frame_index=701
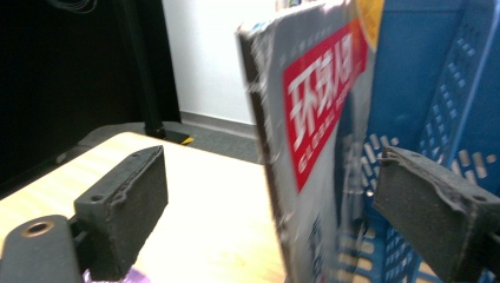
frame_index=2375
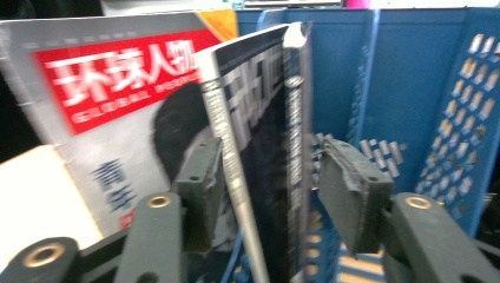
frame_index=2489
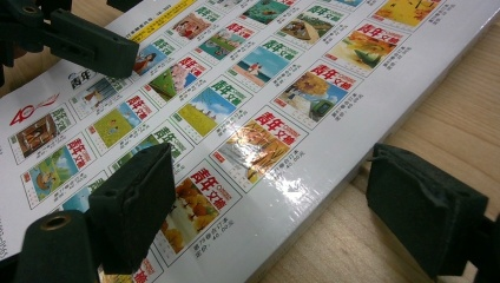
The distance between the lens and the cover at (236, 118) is 11.7 centimetres.
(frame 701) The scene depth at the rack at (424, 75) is 23.3 centimetres.
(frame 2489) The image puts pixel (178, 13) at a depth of 17.3 centimetres.
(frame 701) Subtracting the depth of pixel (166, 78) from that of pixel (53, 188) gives -104.7 centimetres.
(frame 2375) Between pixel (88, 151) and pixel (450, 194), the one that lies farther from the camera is pixel (450, 194).
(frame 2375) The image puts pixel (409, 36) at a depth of 23.9 centimetres.
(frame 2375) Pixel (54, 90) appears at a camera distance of 14.3 centimetres.
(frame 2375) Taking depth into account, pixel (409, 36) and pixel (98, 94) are 26.9 centimetres apart.
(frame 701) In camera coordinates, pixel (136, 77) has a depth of 145.1 centimetres.
